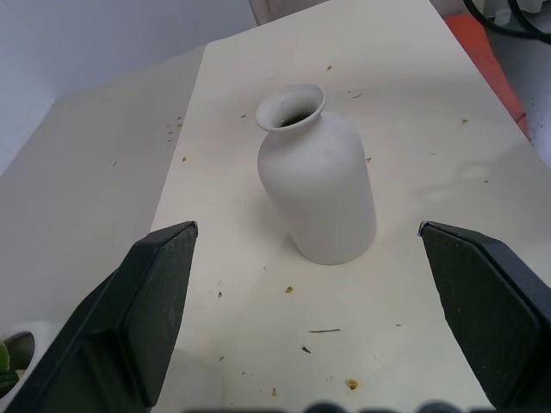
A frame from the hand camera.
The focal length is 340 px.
The estimated width of the squat white vase is 3.0 in.
The z-distance from the camera to the squat white vase is 8.5 in.
